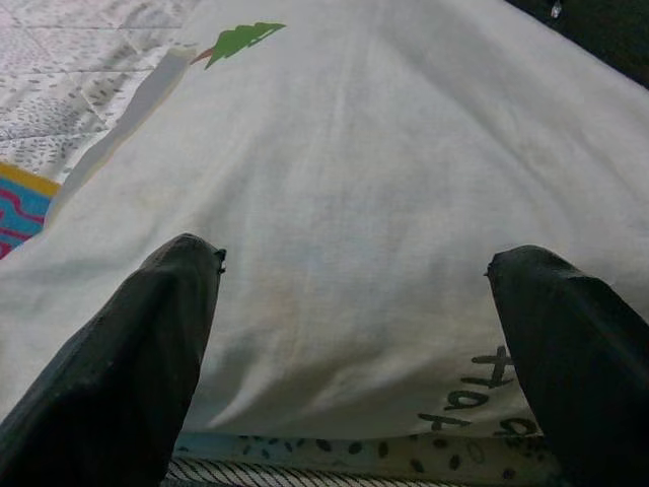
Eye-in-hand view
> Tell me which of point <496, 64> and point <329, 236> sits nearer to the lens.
Point <329, 236>.
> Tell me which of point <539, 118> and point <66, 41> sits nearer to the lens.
Point <539, 118>.
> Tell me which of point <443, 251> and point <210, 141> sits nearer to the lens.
Point <443, 251>.
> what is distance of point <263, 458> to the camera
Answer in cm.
21.8 cm.
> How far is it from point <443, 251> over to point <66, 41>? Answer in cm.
50.3 cm.
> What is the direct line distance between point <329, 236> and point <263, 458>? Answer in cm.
13.7 cm.
